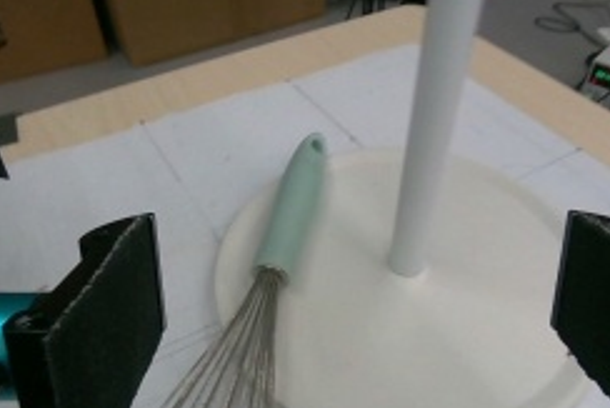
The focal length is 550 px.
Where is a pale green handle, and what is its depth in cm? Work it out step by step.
Position in the image: (301, 186)
Edge pixels: (275, 198), (313, 209)
Size in pixels = sqrt((313 - 275)^2 + (209 - 198)^2) = 40 px
Real size: about 2.3 cm
Distance = focal length * real size / size in pixels = 550 * 2.3 / 40 = 31.6 cm
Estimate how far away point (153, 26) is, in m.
1.790
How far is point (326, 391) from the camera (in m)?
0.248
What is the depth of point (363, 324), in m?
0.273
